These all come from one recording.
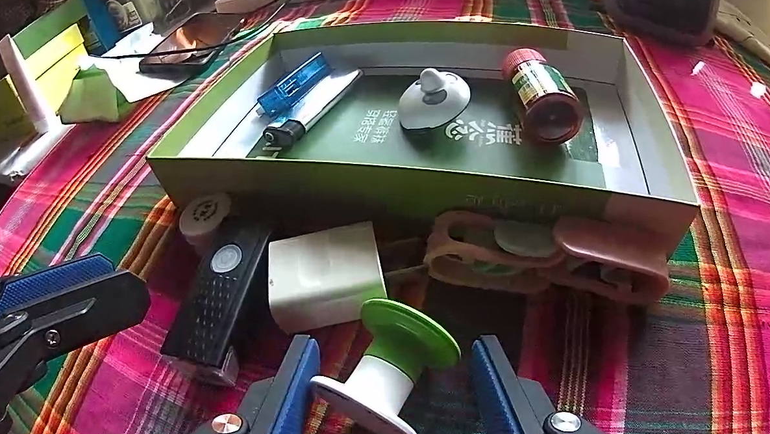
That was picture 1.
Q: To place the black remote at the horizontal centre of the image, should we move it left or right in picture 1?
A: Right
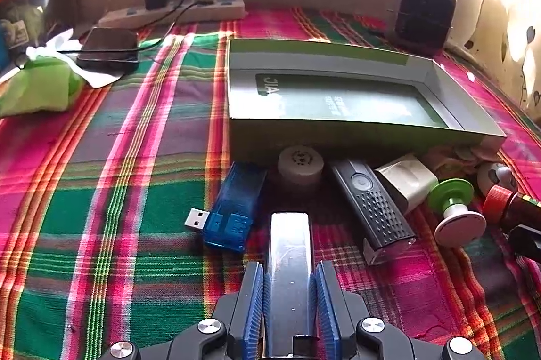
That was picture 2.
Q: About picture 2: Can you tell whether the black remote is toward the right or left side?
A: Right
